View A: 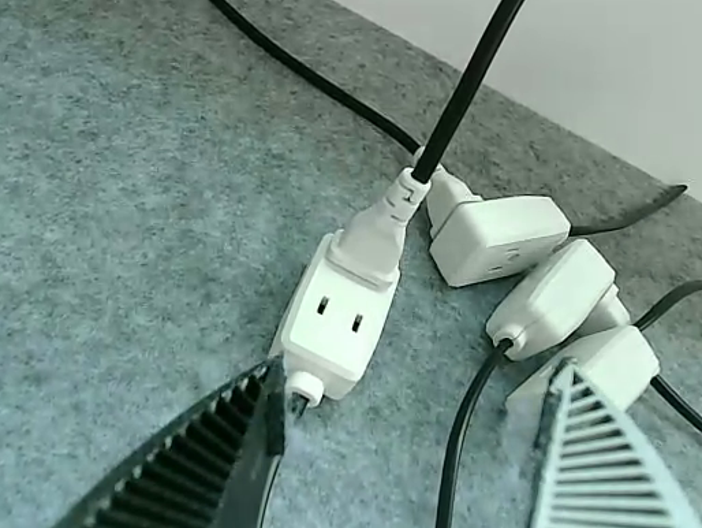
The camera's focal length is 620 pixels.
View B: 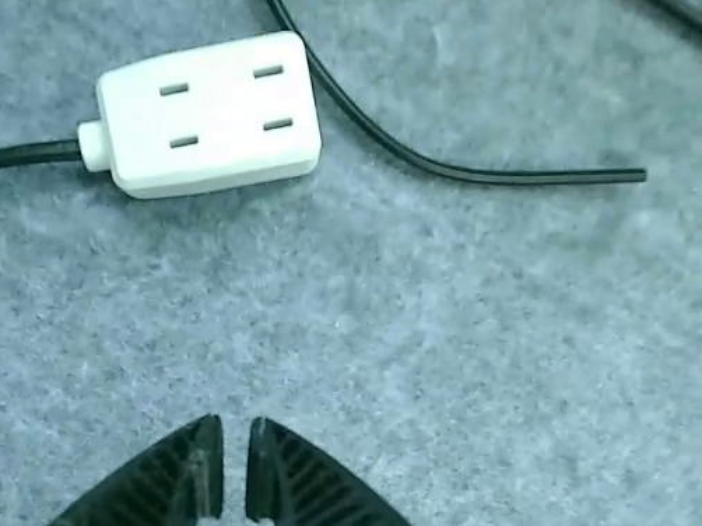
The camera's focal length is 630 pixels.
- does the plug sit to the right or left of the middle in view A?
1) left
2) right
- 2) right
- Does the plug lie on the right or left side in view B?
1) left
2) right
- 1) left
